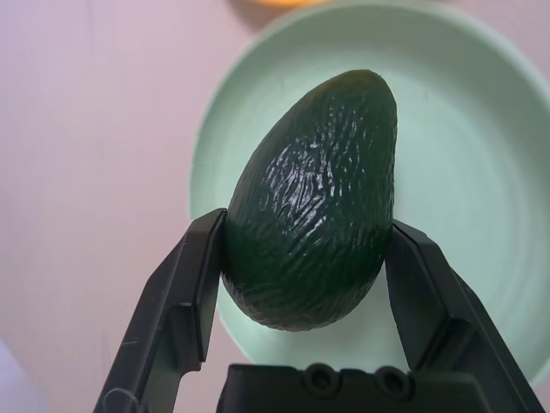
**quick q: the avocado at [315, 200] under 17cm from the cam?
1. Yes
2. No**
1. Yes

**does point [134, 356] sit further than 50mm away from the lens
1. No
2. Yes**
2. Yes

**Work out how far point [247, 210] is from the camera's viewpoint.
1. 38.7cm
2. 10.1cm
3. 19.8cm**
2. 10.1cm

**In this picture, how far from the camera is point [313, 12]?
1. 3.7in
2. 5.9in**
2. 5.9in

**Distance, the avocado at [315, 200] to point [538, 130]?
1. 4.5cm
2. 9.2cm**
2. 9.2cm

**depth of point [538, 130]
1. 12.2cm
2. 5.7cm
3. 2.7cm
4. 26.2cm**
1. 12.2cm

